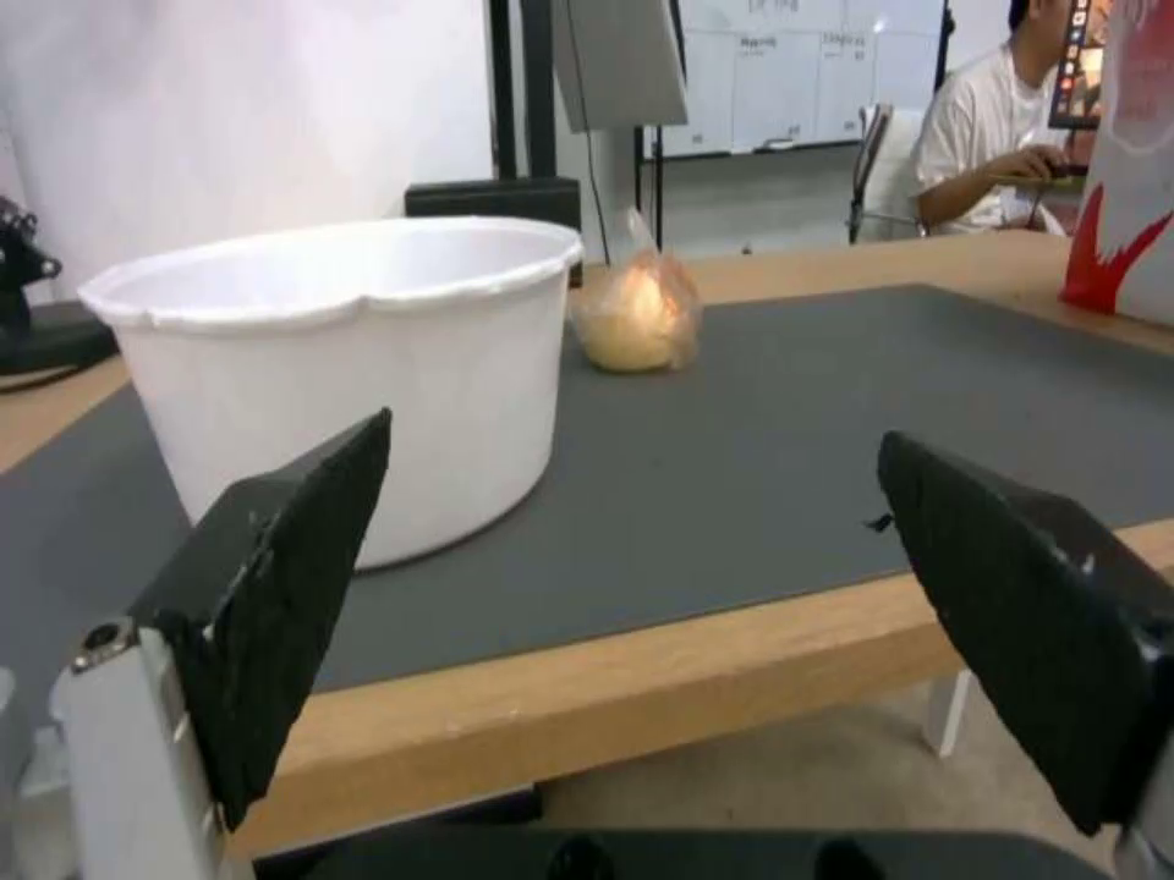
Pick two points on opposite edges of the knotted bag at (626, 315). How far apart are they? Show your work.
Real span ≈ 9.3 cm
Endpoints: (586, 350), (683, 267)
Span in pixels = √((683 - 586)² + (350 - 267)²) = 128 px
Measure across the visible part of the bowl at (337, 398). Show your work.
Real span ≈ 18.0 cm
Endpoints: (151, 424), (559, 367)
Span in pixels = √((559 - 151)² + (424 - 367)²) = 412 px
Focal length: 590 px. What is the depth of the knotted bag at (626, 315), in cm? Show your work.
Distance from the camera = focal length × real span / span in pixels = 590 × 9.3 / 128 = 42.9 cm
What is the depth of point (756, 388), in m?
0.429
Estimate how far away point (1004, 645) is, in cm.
9.0
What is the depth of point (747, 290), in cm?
67.9
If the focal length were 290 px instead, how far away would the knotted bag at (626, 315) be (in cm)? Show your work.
Distance from the camera = focal length × real span / span in pixels = 290 × 9.3 / 128 = 21.1 cm
